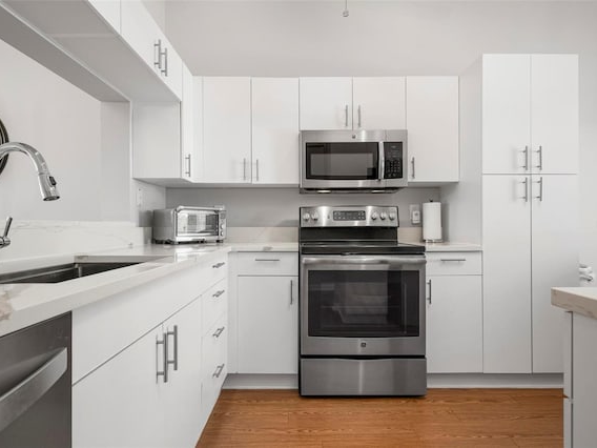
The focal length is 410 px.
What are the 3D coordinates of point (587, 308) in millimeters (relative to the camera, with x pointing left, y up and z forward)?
(-539, -158, 761)

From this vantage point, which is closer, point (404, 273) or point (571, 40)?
point (404, 273)

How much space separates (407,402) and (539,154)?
168 cm

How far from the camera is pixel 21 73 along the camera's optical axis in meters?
1.80

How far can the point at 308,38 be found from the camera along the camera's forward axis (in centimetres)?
311

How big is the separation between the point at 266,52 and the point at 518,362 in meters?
2.74

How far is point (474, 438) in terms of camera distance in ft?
6.33

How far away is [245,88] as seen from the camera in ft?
9.05

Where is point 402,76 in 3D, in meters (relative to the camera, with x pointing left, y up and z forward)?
(-0.78, 1.12, 3.08)

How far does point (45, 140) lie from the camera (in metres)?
1.91

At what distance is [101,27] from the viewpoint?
4.93ft

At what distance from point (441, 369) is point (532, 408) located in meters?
0.50

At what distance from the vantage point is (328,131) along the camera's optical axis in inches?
105

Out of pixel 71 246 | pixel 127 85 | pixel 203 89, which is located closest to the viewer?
pixel 71 246

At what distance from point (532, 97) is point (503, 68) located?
25 cm

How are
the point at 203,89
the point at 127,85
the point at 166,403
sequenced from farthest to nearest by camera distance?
the point at 203,89 → the point at 127,85 → the point at 166,403

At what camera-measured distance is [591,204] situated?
305 cm

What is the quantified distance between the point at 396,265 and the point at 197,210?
4.20 feet

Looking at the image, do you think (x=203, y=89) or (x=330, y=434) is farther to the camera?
(x=203, y=89)

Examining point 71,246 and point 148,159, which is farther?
point 148,159

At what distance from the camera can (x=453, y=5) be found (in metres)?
3.11

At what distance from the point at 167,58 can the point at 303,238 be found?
4.47 feet

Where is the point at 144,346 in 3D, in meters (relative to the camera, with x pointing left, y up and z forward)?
(0.43, -0.34, 1.13)
